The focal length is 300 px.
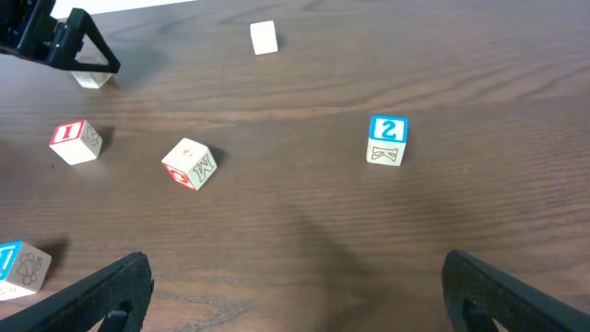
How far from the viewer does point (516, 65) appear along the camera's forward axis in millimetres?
325

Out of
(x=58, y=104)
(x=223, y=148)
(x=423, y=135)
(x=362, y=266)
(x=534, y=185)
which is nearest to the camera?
(x=362, y=266)

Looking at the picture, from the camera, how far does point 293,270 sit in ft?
0.699

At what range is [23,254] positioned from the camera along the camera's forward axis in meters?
0.218

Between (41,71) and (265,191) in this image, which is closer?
(265,191)

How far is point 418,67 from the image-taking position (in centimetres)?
34.2

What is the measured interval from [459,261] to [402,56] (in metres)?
0.329

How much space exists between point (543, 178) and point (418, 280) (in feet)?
0.451

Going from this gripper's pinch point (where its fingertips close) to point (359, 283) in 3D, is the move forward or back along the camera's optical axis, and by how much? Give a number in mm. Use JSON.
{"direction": "forward", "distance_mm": 108}

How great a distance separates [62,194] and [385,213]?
0.300 metres

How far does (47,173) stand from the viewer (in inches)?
12.03

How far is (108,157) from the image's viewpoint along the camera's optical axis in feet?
1.016

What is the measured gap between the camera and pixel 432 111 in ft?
0.972

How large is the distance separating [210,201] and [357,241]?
127 millimetres

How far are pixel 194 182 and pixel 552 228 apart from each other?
0.275 meters

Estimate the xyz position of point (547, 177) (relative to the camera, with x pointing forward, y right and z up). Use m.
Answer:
(0.235, 0.202, -0.010)

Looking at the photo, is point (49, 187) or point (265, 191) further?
point (49, 187)

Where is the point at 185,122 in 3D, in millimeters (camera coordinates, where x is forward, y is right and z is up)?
(330, -118, 47)

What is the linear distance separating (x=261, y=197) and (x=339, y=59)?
0.703 ft

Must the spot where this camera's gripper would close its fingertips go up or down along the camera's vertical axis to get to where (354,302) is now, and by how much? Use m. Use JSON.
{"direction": "down", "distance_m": 0.056}

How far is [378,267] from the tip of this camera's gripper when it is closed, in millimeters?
133

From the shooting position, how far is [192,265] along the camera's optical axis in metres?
0.225

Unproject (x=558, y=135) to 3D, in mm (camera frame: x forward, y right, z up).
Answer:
(259, 233, 26)

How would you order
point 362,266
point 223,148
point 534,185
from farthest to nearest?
point 223,148
point 534,185
point 362,266

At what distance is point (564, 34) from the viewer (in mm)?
349

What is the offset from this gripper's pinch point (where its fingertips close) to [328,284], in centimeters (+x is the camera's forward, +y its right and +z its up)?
(10.9, 2.5, -4.7)

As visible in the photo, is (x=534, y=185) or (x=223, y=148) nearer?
(x=534, y=185)
